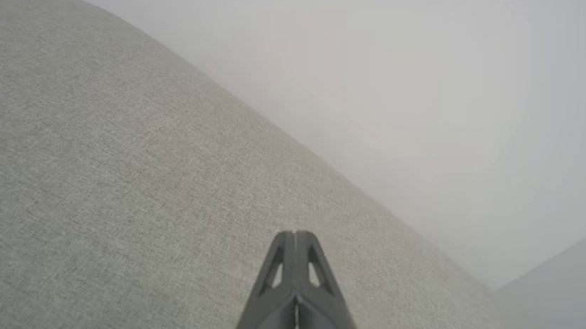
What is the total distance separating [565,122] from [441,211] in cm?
26.7

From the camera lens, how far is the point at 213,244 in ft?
0.766

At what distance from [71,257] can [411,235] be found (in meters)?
0.364

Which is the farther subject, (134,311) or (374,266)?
(374,266)

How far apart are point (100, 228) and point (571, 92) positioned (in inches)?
27.05

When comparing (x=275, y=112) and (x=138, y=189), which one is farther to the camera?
(x=275, y=112)

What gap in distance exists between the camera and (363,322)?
0.849 ft

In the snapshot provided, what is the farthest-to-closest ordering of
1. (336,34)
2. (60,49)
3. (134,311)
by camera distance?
(336,34) → (60,49) → (134,311)

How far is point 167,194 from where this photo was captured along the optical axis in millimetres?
242

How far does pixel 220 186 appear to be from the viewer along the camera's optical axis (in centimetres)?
28.1

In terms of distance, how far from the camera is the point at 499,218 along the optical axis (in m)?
0.702

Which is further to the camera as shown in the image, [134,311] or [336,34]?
[336,34]

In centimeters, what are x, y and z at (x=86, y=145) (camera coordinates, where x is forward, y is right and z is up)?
(23.5, -13.8, 1.3)

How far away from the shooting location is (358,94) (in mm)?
622

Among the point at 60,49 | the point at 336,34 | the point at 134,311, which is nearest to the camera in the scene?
the point at 134,311

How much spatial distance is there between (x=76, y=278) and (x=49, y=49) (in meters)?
0.216

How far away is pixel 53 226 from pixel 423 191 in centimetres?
64.6

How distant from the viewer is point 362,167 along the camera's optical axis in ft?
2.272

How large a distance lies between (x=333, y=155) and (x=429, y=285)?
365 mm

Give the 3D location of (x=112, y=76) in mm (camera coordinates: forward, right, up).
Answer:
(313, -159, 78)

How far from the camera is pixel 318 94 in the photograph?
633 millimetres

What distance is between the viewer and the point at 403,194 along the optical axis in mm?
709

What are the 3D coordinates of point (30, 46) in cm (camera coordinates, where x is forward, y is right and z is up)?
(28.3, -21.0, 9.5)
